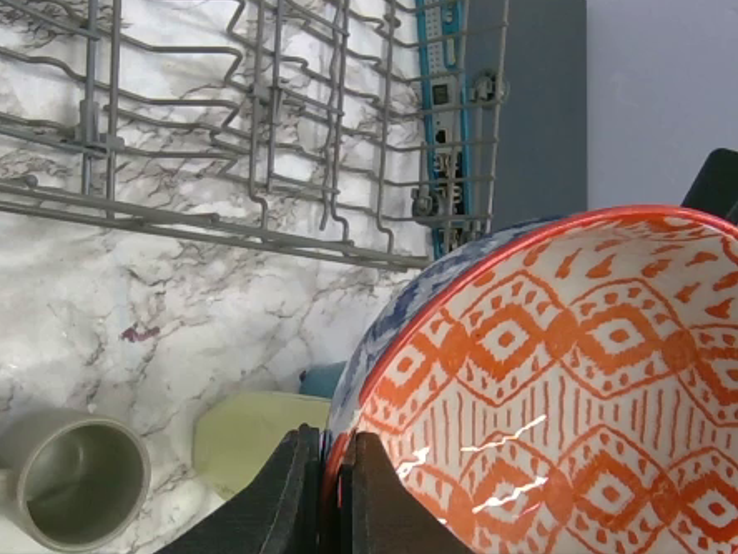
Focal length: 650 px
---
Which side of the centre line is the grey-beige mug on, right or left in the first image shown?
left
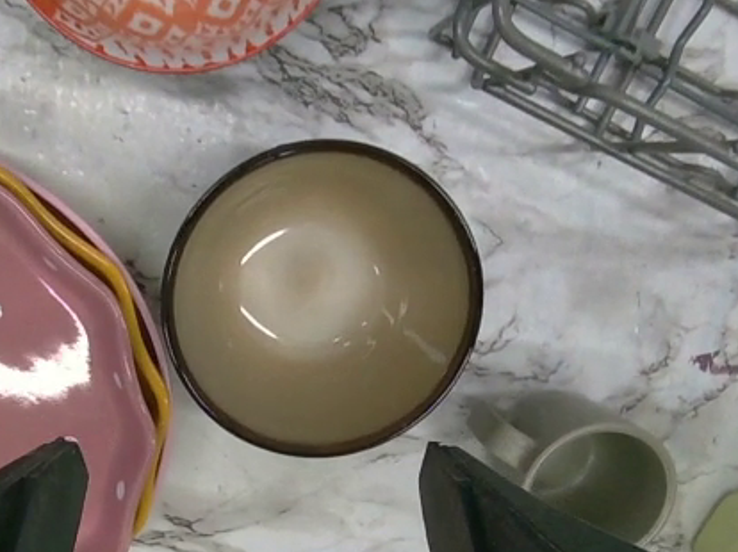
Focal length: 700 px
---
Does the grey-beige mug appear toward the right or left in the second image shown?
right
